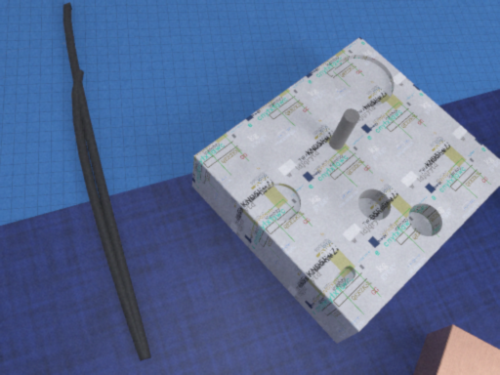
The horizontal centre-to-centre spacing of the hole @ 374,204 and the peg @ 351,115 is 1.9 inches.
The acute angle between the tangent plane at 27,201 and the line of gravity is 90°.
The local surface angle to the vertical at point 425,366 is 0°.
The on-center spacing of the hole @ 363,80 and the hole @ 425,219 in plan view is 4.3 inches.
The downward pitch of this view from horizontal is 64°.
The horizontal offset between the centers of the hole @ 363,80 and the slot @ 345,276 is 5.7 inches.
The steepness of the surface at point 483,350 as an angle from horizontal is 0°.
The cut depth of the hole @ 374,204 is 0.6 inches.
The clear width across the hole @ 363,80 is 1.8 inches.
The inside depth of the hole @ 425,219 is 0.6 inches.
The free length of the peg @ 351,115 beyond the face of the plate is 1.3 inches.
